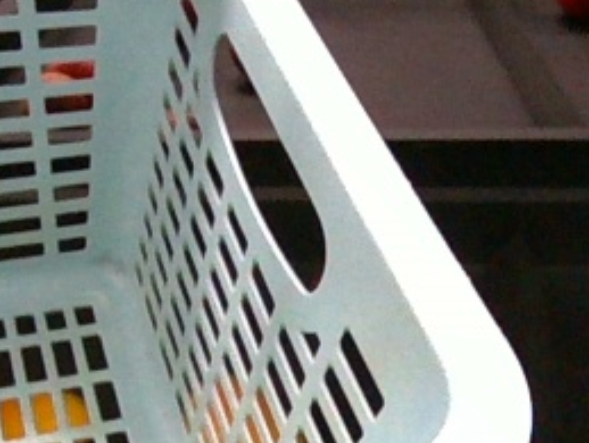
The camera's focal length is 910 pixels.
Input: How far is the spot at <160, 80> from where the picture was taken? No need to be exact.
Output: 374 mm
Input: How far is the spot at <53, 166> from where the picture was taken? No need to be exact.
Output: 409 mm
Input: How far is the spot at <237, 230> from where the picture was taken? No need to be exact.
Output: 303 mm
Input: How far is the spot at <399, 407> from where the picture was taken? No need to be exact.
Output: 208 mm
Input: How far is the spot at <424, 280> from where the picture was taken? No need to be exact.
Output: 210 mm
Input: How far is the spot at <271, 294> from where the picture was taken? No need to be exact.
Output: 281 mm
Input: Find the distance between the spot at <192, 312> and the camera. No need to be exact.
Output: 351 mm
Input: The spot at <192, 312> to the spot at <53, 166>, how far? No need to be exact.
Output: 107 mm
